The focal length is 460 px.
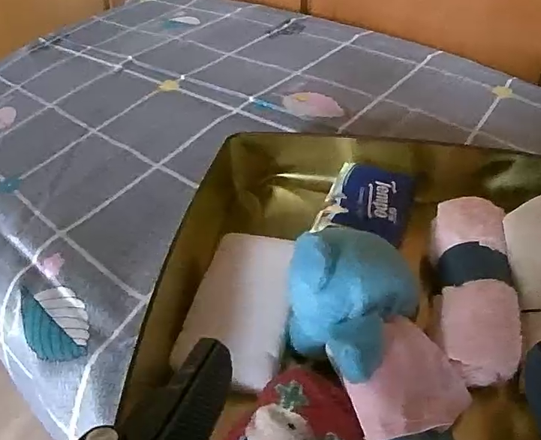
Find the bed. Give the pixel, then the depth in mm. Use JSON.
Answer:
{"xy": [118, 100], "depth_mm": 487}

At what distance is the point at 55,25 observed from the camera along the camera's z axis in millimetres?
1596

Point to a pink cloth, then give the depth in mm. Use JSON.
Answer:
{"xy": [410, 385], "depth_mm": 181}

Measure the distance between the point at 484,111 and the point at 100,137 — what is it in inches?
15.48

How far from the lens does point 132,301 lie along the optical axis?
11.27 inches

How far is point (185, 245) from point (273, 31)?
441 mm

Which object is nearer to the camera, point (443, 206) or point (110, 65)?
point (443, 206)

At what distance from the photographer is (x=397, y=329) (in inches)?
7.97

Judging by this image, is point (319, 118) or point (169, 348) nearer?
point (169, 348)

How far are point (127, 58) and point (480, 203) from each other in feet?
1.598

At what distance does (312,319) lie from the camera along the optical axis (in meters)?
0.214

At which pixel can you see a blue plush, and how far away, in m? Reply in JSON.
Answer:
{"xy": [350, 296], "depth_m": 0.205}

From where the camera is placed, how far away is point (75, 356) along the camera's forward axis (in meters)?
0.262

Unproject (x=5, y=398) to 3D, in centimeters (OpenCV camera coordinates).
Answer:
(-57.7, 35.8, 80.1)

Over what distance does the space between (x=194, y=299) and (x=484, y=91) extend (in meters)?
0.398

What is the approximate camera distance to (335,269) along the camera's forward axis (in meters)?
0.207

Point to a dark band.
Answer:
[473,265]

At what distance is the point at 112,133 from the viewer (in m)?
0.440

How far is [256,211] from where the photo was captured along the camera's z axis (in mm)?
347

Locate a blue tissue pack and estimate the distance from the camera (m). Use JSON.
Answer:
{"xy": [376, 198], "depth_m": 0.290}

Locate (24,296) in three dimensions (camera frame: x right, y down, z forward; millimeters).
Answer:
(-182, 54, 298)

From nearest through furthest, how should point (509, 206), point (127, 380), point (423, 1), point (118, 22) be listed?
point (127, 380), point (509, 206), point (423, 1), point (118, 22)

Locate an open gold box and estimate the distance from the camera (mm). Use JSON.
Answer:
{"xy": [201, 221], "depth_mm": 288}
